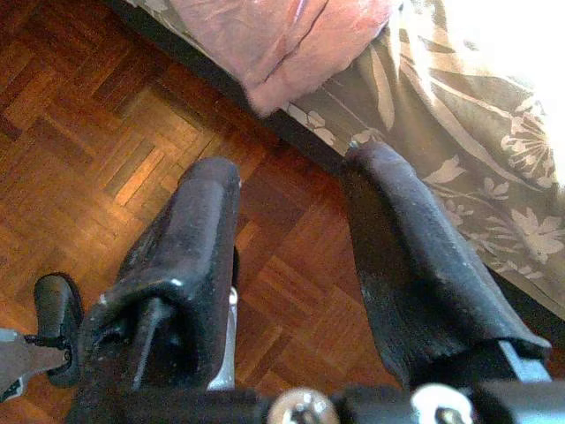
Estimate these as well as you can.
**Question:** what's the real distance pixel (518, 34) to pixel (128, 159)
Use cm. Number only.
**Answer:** 62.8

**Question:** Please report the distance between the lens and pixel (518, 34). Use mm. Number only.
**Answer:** 291

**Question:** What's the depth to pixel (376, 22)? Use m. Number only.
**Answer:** 0.299

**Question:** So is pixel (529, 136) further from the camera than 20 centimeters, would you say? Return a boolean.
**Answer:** true

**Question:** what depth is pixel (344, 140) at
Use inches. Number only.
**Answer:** 18.3

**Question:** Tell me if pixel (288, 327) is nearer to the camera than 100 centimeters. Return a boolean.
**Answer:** true

